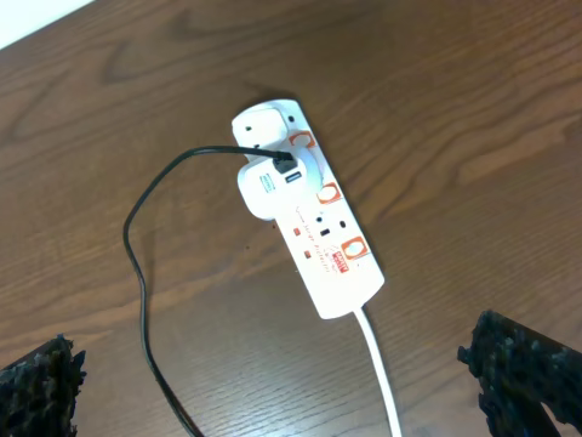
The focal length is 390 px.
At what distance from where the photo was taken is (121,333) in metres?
0.382

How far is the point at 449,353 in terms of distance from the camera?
360mm

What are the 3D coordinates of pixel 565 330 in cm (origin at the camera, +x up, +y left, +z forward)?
(-9.6, -23.4, 35.5)

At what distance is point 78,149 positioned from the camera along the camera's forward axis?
0.407 m

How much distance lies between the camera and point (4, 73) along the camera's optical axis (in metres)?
0.424

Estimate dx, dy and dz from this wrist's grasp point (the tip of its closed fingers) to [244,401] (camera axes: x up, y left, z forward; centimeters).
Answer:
(-13.7, 3.6, 27.2)

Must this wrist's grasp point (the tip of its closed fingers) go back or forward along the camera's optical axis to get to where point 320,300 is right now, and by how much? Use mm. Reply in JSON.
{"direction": "forward", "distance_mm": 254}

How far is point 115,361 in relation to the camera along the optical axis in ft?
1.244

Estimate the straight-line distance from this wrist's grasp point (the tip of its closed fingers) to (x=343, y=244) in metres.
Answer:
0.263

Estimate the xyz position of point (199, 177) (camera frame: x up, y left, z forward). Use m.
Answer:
(0.041, 0.093, 0.393)

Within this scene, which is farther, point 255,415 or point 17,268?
point 17,268

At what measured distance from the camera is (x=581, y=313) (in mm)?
356

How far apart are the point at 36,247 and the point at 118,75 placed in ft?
0.671

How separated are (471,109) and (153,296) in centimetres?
35.6

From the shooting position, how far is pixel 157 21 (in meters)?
0.416

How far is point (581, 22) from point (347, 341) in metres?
0.365

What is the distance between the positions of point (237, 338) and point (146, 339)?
0.092 m

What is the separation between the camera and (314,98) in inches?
15.51

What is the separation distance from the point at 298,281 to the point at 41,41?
395 mm

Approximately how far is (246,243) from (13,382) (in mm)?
313

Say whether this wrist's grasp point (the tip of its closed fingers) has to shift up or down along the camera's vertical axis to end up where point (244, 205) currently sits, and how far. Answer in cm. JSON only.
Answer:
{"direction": "up", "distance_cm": 4.7}

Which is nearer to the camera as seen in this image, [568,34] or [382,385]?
[382,385]

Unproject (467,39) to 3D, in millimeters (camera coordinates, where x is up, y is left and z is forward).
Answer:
(172, -169, 391)

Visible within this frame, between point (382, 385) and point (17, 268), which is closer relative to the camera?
point (382, 385)

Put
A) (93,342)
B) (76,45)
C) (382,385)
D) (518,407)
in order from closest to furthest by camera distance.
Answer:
(518,407) → (382,385) → (93,342) → (76,45)

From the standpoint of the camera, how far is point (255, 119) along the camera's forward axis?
36.5cm

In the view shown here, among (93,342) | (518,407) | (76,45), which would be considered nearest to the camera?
(518,407)
